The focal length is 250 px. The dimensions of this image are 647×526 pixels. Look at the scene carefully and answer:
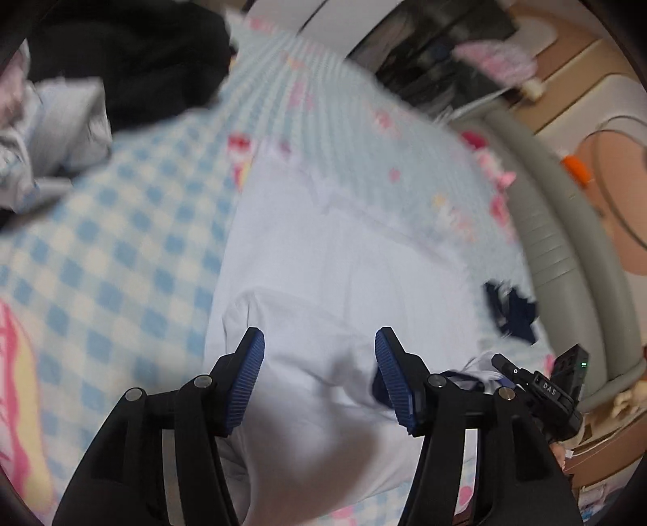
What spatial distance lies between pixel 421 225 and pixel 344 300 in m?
0.271

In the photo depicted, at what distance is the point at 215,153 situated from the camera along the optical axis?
20.7 cm

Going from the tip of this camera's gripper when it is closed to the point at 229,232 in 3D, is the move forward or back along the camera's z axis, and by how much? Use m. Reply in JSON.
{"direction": "forward", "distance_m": 0.047}

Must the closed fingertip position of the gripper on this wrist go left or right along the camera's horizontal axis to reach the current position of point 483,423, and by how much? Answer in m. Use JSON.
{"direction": "right", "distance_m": 0.056}

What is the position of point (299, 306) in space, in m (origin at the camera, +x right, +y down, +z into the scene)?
(-0.013, 0.027, 0.180)

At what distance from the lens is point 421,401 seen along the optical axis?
0.226 feet

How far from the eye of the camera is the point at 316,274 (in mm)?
207

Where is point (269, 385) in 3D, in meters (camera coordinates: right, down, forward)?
(-0.029, 0.071, 0.140)

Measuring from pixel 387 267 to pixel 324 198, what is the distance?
0.106 metres

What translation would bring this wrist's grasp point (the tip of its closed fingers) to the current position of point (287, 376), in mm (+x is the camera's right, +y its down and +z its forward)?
(-19, 35, 19)

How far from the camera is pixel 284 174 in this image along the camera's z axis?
0.245m

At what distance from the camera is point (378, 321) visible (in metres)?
0.229

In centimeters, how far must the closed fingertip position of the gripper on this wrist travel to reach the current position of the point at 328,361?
5.3

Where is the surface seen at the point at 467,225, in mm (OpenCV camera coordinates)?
(389, -111, 554)

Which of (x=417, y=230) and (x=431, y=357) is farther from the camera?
(x=417, y=230)

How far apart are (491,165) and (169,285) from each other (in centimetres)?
101.3

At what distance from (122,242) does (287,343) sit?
0.127 meters

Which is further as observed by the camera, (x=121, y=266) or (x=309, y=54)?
(x=309, y=54)

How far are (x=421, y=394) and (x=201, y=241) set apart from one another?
6.27 inches

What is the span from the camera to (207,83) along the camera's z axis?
194mm

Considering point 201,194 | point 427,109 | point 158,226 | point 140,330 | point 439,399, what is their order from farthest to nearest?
point 427,109 → point 201,194 → point 158,226 → point 140,330 → point 439,399

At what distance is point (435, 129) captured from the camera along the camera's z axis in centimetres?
84.8

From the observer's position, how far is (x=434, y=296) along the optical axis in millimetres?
317

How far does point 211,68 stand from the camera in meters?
0.187

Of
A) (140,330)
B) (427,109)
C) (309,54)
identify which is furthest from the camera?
(427,109)

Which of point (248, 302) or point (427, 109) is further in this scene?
point (427, 109)

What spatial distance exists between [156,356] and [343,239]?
20.0cm
